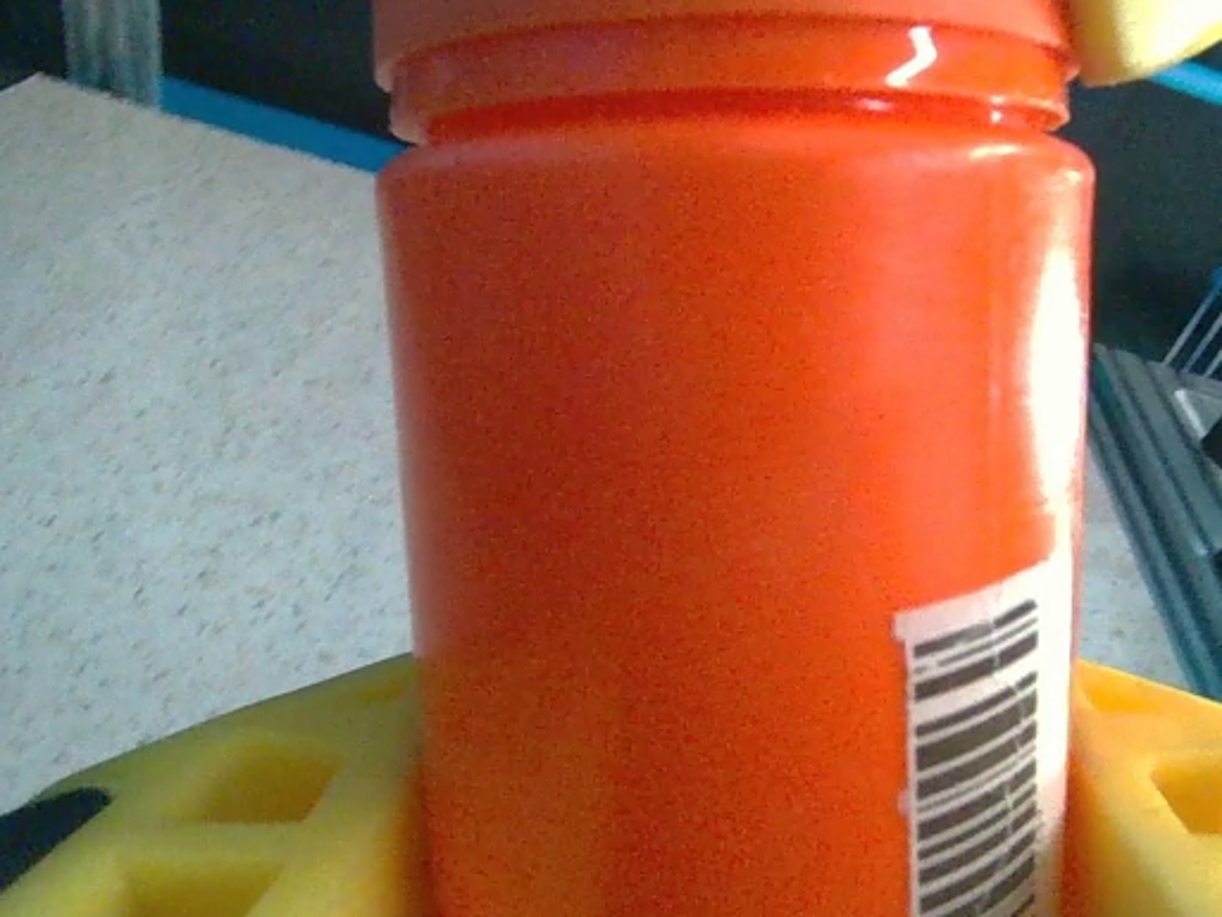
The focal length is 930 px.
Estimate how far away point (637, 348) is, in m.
0.05
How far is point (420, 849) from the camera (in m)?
0.06
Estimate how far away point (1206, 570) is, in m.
0.53
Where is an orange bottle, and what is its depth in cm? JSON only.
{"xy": [739, 213], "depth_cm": 4.8}
